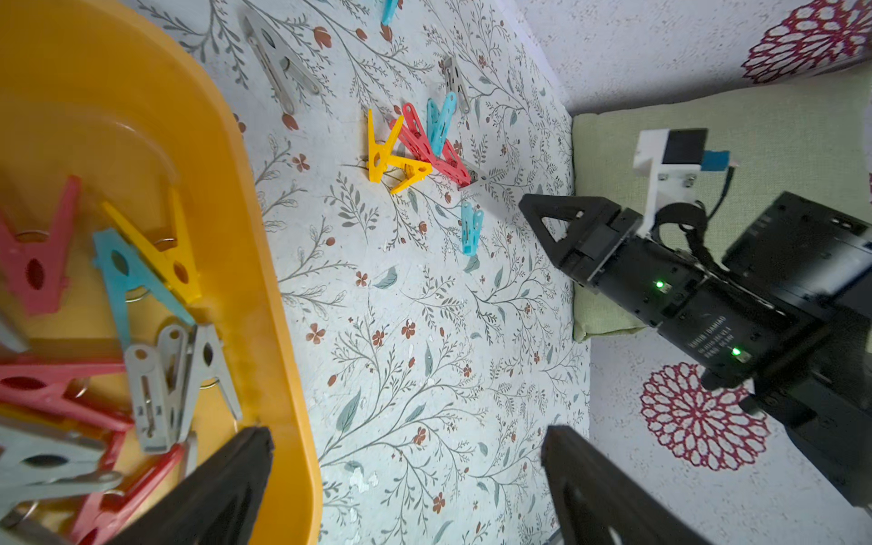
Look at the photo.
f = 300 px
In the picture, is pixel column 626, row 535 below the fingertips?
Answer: yes
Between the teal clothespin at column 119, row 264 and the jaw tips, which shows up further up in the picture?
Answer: the teal clothespin at column 119, row 264
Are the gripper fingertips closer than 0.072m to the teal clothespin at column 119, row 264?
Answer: no
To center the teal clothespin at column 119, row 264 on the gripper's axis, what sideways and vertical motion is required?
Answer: left by 0.138m, then up by 0.026m
